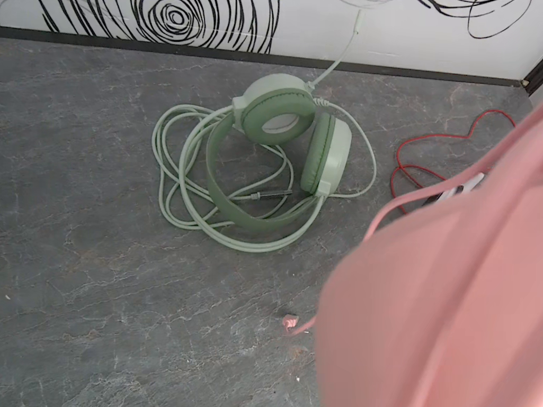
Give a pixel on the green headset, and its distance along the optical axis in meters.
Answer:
(326, 155), 0.444 meters

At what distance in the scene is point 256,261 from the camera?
465mm

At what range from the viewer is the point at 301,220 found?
0.502m

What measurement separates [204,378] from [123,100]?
0.356 meters

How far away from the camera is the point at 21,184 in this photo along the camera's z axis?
46.9 cm

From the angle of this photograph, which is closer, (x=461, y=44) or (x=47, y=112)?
(x=47, y=112)

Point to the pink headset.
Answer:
(502, 310)

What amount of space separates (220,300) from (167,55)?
354 mm

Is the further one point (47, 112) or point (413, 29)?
point (413, 29)

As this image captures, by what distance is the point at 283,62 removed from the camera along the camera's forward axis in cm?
64.1

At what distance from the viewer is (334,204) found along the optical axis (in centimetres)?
52.0

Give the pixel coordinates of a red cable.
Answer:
(399, 169)

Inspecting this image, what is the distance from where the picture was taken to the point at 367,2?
0.602 metres

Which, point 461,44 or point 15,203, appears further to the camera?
point 461,44

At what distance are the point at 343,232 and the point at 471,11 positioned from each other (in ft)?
1.525

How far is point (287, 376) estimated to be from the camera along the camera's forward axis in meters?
0.405

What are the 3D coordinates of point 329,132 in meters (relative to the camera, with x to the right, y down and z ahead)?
(0.076, -0.081, 0.450)

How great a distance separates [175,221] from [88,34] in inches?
12.29

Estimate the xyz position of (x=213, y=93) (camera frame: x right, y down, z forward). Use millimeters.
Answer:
(-77, -146, 572)

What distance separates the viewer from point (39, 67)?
1.781 ft
